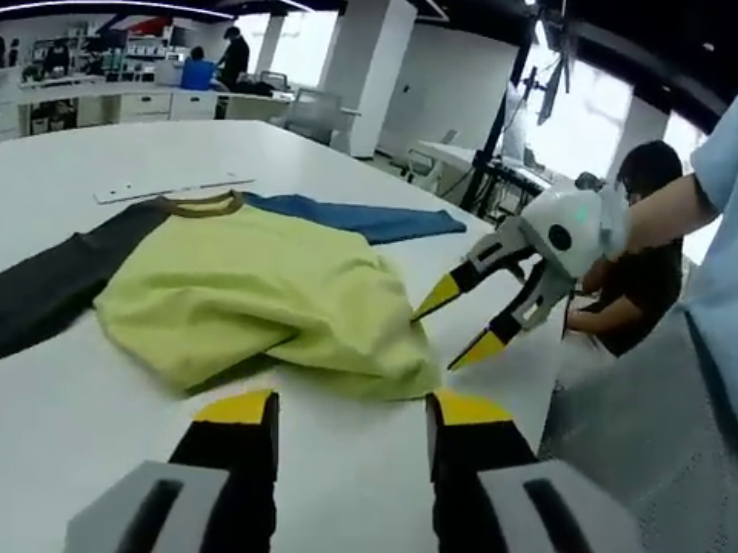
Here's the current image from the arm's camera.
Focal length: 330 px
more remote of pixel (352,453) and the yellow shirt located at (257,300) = the yellow shirt located at (257,300)
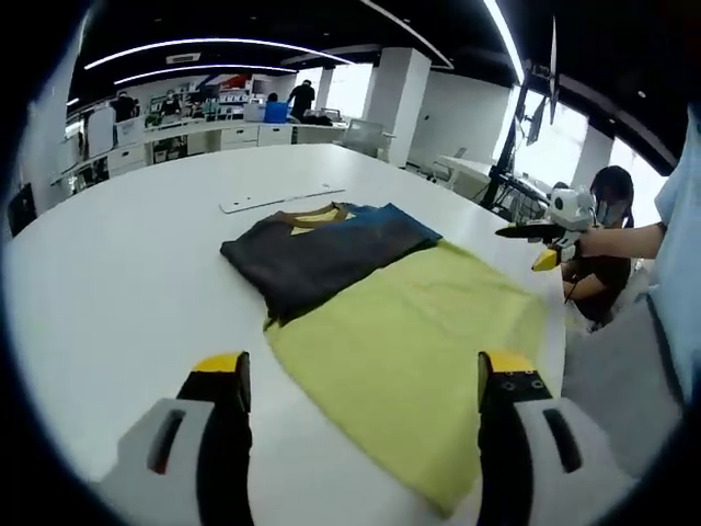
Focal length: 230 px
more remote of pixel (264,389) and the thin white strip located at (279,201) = the thin white strip located at (279,201)
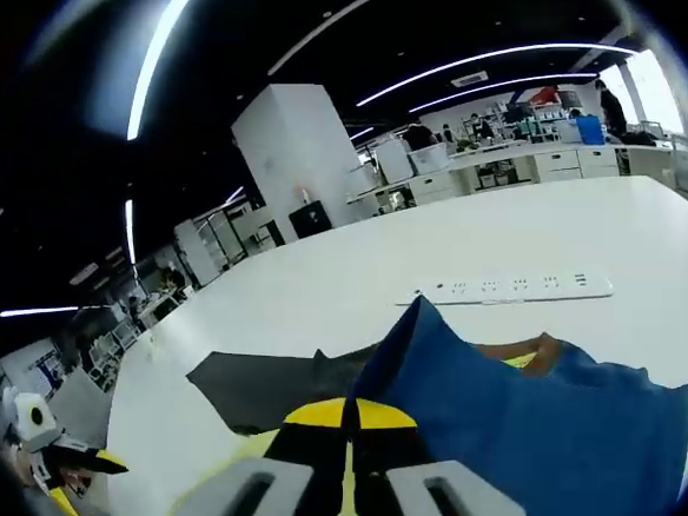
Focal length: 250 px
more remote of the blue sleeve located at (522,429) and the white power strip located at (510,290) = the white power strip
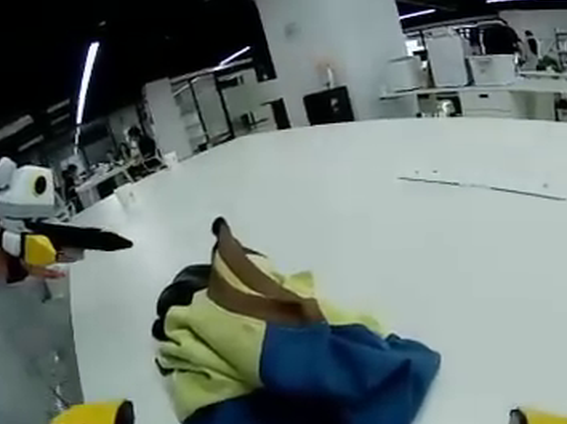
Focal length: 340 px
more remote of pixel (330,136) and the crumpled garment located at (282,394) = pixel (330,136)
